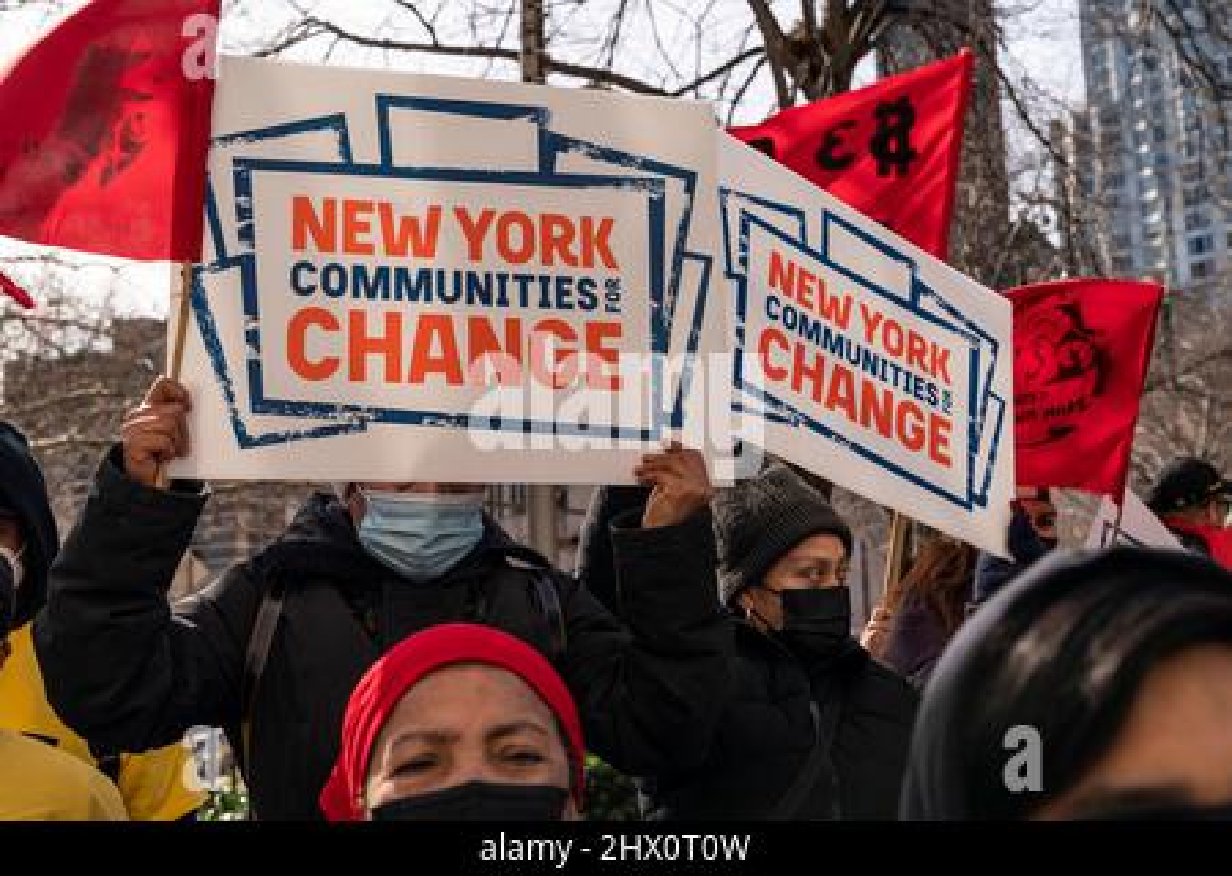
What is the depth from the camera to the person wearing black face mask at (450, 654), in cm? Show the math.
Edge pixels: (326, 780), (585, 780)
True span across the view ≈ 33.3 cm
Apparent span = 585 − 326 = 259 px
Focal length ≈ 1810 px
Depth = focal length × true span / apparent span = 1810 × 33.3 / 259 = 232.7 cm
